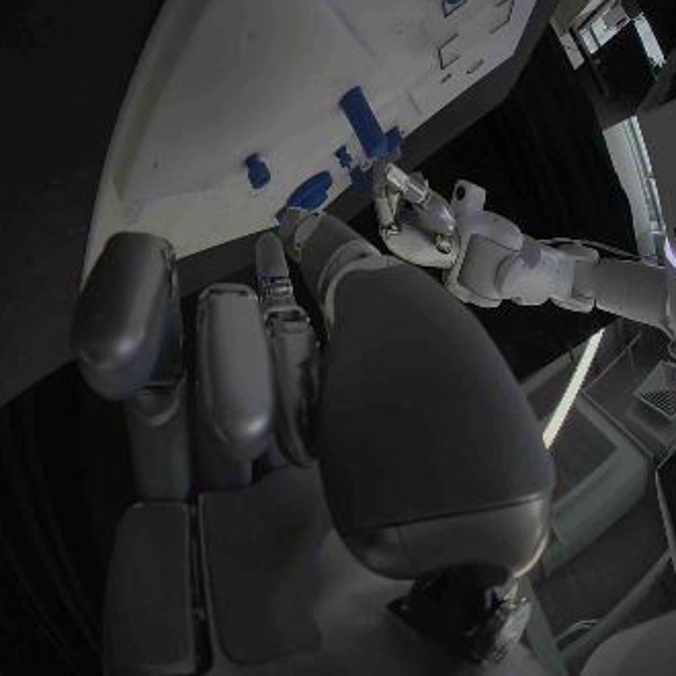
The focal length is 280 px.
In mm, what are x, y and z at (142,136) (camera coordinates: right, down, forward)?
(-77, -61, 79)

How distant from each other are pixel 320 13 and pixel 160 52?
0.06 metres

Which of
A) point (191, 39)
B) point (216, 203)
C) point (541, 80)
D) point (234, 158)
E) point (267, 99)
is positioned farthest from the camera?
point (541, 80)

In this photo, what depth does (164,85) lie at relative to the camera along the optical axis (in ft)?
0.22

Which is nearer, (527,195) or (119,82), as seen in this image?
(119,82)

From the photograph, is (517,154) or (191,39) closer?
(191,39)

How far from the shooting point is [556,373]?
1.75 metres

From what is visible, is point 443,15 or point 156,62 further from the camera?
point 443,15

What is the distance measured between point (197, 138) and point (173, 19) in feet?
0.15

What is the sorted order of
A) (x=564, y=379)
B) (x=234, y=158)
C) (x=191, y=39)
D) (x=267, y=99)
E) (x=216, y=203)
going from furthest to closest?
(x=564, y=379) → (x=216, y=203) → (x=234, y=158) → (x=267, y=99) → (x=191, y=39)

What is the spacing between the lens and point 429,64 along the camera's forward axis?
0.19 m

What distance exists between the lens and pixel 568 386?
127.7 centimetres

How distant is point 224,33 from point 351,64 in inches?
3.25

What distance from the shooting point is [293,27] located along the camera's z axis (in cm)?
7.7

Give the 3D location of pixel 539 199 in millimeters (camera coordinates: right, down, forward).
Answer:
(999, -518, 1060)

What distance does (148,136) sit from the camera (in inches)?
3.11

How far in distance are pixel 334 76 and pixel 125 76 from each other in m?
0.10

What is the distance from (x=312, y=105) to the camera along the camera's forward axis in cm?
13.5

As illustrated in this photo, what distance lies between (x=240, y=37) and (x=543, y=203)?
1.51m

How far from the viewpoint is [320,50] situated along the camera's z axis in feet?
0.32

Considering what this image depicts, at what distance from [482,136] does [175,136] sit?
143.5 cm

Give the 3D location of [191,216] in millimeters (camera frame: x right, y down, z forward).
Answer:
(-115, -74, 187)

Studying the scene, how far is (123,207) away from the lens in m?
0.12
